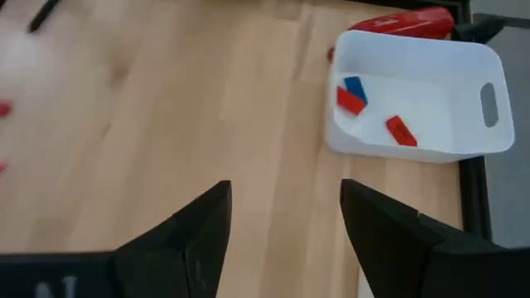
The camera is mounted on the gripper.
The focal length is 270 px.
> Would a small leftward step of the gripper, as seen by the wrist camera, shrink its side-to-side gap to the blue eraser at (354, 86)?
No.
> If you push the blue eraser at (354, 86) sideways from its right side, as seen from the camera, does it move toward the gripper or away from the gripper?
Toward the gripper.
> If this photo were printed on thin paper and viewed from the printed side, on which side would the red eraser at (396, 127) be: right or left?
Right.
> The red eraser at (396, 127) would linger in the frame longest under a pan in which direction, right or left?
Right.
